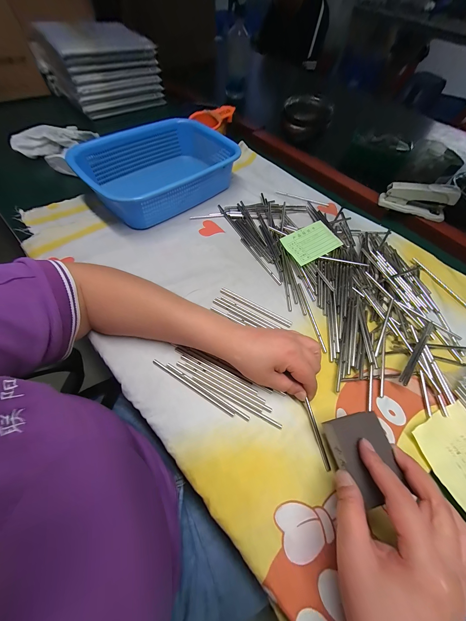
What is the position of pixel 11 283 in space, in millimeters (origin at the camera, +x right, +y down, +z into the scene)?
(-200, -24, 190)

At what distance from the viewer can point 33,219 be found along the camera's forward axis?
378 millimetres

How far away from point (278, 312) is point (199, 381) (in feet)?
0.504

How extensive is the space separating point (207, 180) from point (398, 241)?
1.251 ft

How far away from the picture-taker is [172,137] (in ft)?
1.561

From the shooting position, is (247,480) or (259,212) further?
(259,212)

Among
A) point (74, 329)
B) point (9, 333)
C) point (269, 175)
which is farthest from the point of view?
point (269, 175)

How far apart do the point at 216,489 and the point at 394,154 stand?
745 millimetres

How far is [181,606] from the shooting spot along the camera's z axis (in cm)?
30.3

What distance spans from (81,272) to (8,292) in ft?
0.244

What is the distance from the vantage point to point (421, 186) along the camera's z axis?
1.302 ft

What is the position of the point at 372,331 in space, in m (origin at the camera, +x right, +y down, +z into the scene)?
(0.208, 0.032, 0.316)

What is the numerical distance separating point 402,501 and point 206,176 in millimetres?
492

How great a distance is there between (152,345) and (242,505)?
0.660ft

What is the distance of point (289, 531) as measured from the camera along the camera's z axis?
205mm

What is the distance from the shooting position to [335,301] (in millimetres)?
335

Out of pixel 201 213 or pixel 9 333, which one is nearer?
pixel 9 333

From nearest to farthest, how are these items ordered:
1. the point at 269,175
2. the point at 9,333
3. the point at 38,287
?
the point at 9,333 → the point at 38,287 → the point at 269,175

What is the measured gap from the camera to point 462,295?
0.366 metres

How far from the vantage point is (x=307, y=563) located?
0.640 feet

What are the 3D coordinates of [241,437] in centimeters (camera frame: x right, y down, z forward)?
(1.0, 14.3, 23.7)

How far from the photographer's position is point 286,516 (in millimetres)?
209

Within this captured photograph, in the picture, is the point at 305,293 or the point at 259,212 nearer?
the point at 305,293
